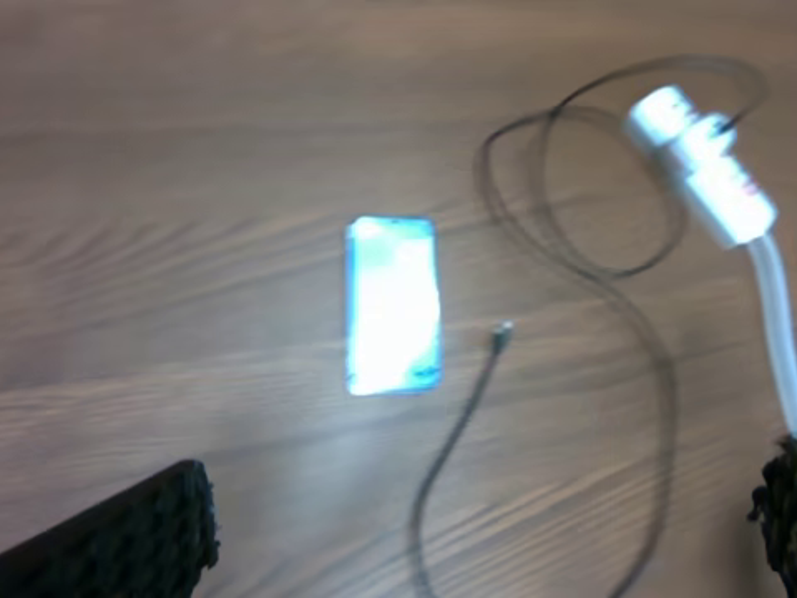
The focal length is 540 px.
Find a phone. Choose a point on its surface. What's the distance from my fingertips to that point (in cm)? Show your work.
Where the fingertips would meet: at (467, 491), depth ≈ 9.5 cm
Phone: at (392, 279), depth ≈ 49.1 cm
Ahead = object depth - fingertip depth = 49.1 - 9.5 = 39.6 cm
Right of the fingertips ≈ -7.2 cm
Down from the fingertips ≈ -5.2 cm
Total distance = √(ahead² + right² + down²) = √(39.6² + (-7.2)² + (-5.2)²) = 40.6 cm
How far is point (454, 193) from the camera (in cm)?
54.2
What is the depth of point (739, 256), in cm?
63.7
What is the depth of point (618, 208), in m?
0.600
